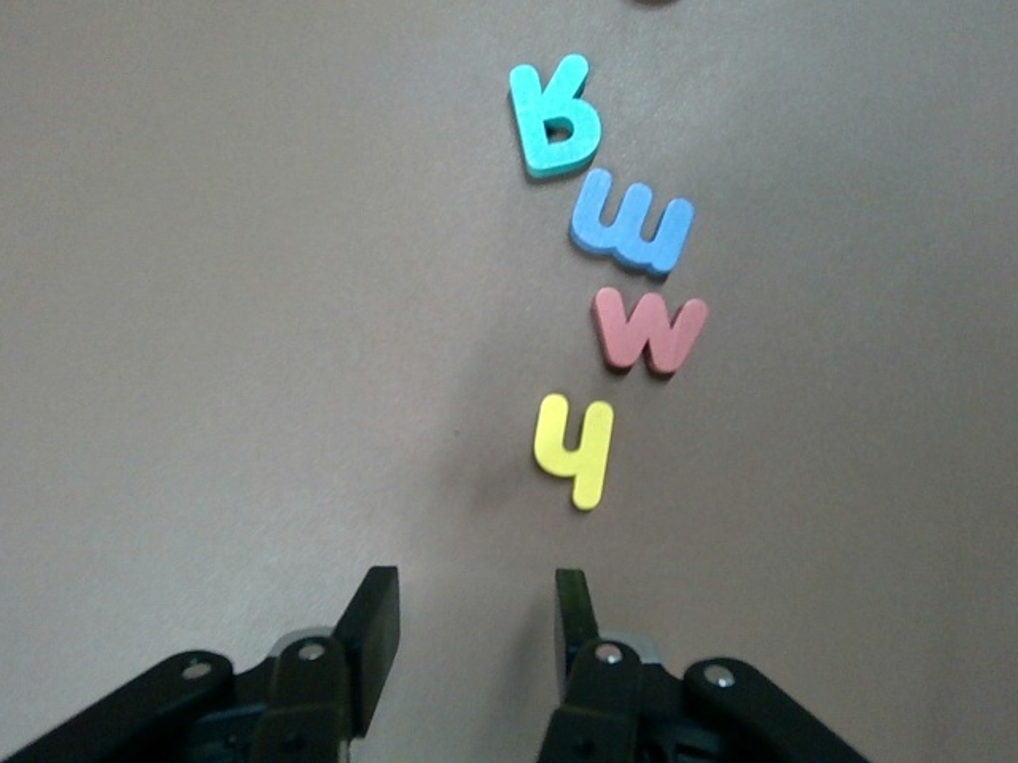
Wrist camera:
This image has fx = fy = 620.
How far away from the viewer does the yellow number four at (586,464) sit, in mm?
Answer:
Around 194 millimetres
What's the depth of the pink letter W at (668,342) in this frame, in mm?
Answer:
Around 194 millimetres
